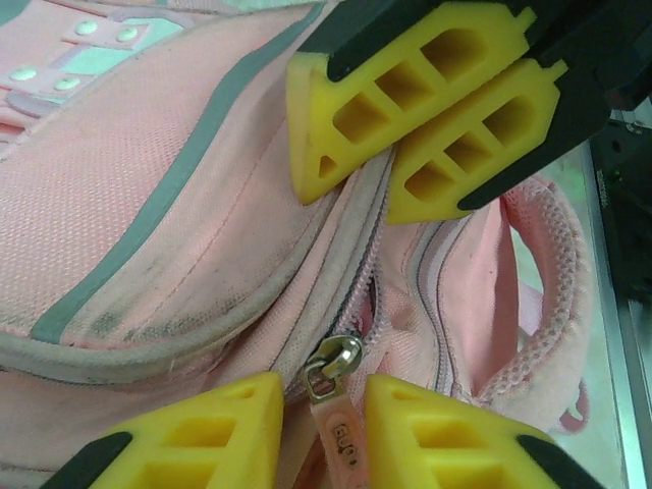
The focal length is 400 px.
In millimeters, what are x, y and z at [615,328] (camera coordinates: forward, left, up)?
(236, -177, -48)

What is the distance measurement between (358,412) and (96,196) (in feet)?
0.307

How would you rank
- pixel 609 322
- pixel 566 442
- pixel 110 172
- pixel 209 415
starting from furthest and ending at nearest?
pixel 609 322
pixel 566 442
pixel 110 172
pixel 209 415

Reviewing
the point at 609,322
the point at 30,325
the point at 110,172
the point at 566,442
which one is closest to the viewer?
the point at 30,325

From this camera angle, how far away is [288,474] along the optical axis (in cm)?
10.0

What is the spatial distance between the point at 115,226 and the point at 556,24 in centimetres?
11.6

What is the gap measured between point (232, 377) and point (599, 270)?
268mm

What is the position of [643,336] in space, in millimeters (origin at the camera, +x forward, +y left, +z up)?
(235, -192, -53)

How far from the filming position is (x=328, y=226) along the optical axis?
0.309ft

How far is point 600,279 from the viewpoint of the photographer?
0.258 metres

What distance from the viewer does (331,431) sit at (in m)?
0.091

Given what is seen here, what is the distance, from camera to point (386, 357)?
0.357ft

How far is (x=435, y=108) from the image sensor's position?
90 millimetres

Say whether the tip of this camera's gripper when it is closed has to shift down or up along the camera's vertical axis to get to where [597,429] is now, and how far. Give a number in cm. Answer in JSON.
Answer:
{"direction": "down", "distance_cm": 5.7}

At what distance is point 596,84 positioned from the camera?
3.41 inches

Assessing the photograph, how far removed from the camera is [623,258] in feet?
0.857

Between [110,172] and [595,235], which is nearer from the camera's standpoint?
[110,172]

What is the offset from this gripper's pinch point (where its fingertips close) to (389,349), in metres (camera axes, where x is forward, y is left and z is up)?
(0.016, -0.018, 0.006)

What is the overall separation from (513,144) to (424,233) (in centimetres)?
5.2

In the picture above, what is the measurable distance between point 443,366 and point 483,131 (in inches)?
2.63

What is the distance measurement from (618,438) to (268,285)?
8.26 inches

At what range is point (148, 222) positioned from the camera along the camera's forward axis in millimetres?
110

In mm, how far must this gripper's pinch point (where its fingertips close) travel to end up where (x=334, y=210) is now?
44

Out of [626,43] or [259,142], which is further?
[259,142]

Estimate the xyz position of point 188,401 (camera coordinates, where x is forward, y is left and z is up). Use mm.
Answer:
(76, 25, -29)

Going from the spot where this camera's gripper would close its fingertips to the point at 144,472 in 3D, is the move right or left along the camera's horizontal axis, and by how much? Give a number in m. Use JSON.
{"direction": "left", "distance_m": 0.026}
